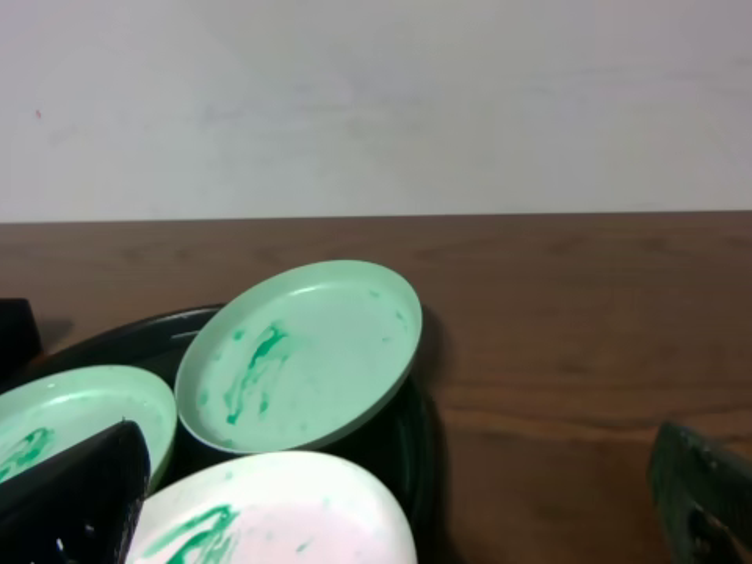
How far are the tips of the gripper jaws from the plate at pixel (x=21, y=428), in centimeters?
38.7 cm.
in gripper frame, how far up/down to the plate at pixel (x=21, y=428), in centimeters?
Down: 17.9 cm.
